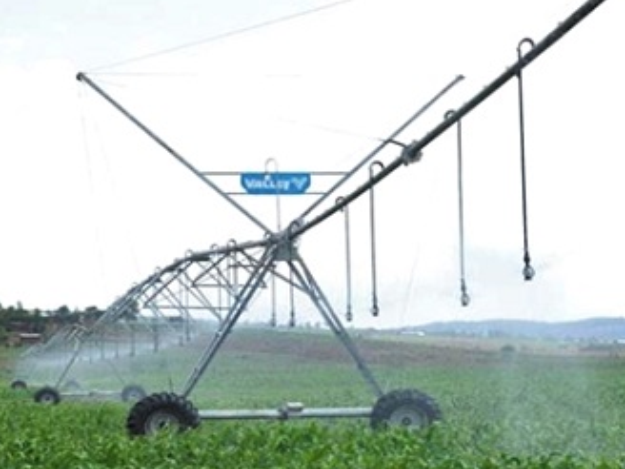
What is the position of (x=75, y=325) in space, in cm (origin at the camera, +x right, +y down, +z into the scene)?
(-643, 246, 3908)

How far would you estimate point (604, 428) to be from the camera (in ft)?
64.5

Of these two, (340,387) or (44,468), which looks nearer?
(44,468)

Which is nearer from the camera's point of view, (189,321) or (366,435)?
(366,435)

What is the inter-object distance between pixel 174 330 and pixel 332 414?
17.7 m

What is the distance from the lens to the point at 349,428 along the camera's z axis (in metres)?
18.5

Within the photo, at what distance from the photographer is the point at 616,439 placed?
18.2 metres

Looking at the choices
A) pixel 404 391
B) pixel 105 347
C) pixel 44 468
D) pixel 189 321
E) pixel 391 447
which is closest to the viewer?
pixel 44 468

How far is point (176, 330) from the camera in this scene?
36.4 m

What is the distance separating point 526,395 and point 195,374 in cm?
1247

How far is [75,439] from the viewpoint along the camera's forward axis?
1793 centimetres

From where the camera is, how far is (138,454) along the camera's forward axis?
47.9 ft

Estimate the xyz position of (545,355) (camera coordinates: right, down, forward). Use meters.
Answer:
(7.73, 4.01, 48.53)

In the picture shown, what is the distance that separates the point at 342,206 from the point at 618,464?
285 inches

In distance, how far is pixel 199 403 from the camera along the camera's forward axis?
31.7m

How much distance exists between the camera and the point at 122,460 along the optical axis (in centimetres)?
1396

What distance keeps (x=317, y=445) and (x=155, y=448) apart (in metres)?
1.71

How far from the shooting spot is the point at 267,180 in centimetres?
1930

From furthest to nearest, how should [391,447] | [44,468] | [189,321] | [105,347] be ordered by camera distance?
[105,347]
[189,321]
[391,447]
[44,468]

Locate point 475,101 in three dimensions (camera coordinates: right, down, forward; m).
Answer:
(1.79, -1.45, 16.02)

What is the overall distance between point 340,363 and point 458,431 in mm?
58758

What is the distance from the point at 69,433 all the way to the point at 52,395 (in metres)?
15.1

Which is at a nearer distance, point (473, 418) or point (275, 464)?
point (275, 464)
